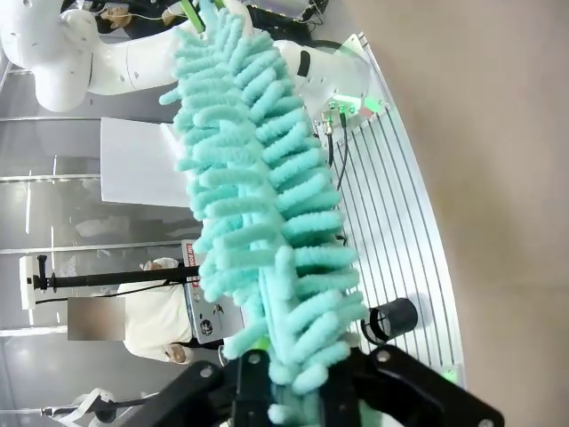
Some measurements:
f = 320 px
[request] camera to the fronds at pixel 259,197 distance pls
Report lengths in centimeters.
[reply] 11.5 cm.
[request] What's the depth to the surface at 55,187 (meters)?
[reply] 2.309 m.
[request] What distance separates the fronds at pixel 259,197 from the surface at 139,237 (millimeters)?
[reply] 2787 mm.
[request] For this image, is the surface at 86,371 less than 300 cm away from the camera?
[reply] Yes.
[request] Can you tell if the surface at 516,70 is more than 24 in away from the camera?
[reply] No.
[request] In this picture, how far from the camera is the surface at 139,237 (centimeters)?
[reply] 259.4 cm.
